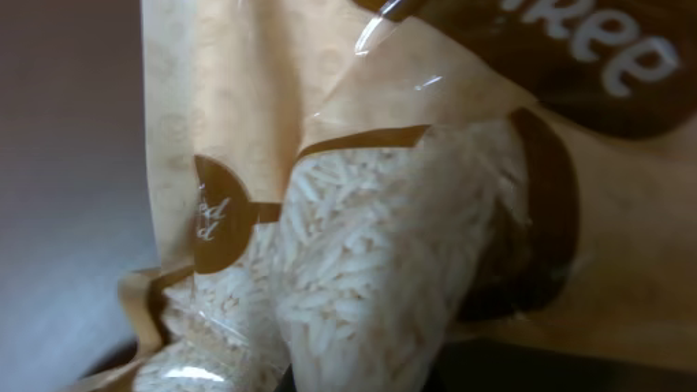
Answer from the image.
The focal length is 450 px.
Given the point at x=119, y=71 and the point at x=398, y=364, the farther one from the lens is the point at x=119, y=71.
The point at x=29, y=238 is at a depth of 110 millimeters.
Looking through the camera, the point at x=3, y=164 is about 110 millimeters away.
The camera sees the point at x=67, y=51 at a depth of 112 millimeters.
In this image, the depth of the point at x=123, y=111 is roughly 113 millimeters.
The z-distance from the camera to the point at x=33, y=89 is 111 millimeters.
